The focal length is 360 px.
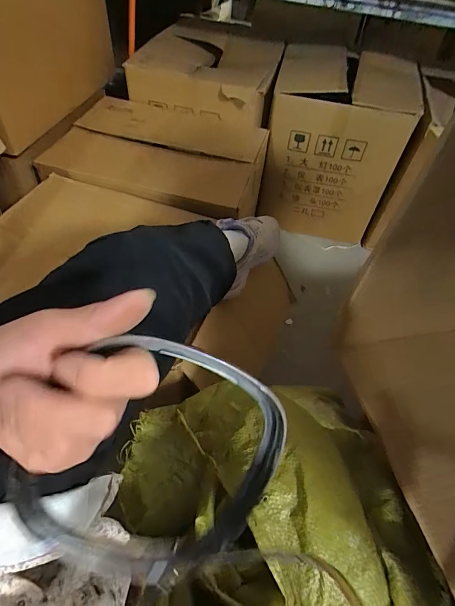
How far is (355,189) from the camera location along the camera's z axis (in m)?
1.282

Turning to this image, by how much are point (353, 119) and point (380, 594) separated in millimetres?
1191

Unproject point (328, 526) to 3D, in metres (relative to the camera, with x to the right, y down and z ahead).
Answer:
(0.102, 0.224, 0.359)

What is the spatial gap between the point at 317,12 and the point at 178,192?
0.951 meters

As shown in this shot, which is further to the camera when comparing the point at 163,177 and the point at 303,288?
the point at 303,288

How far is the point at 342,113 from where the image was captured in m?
1.130

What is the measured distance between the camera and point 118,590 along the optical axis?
0.374 metres

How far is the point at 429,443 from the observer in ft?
1.477

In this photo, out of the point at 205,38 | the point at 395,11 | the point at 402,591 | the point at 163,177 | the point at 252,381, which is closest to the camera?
the point at 252,381

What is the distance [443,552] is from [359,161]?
3.731 ft

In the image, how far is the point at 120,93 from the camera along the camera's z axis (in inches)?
51.00

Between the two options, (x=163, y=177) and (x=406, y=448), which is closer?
(x=406, y=448)

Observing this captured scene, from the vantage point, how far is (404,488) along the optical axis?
1.369 ft

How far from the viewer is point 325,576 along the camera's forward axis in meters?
0.338

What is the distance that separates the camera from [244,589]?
421 millimetres

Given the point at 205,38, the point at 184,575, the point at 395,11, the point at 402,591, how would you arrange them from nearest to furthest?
the point at 402,591, the point at 184,575, the point at 395,11, the point at 205,38

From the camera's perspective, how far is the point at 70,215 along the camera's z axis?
2.926 ft

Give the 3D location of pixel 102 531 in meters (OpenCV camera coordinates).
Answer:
(-0.149, 0.273, 0.428)

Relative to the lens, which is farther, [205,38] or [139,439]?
[205,38]

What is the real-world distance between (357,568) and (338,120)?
1.181 meters

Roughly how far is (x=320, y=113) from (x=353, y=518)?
1.151 m

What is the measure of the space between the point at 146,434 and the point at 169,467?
78 mm

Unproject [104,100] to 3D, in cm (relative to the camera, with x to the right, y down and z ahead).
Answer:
(-42.7, -70.6, 124.7)
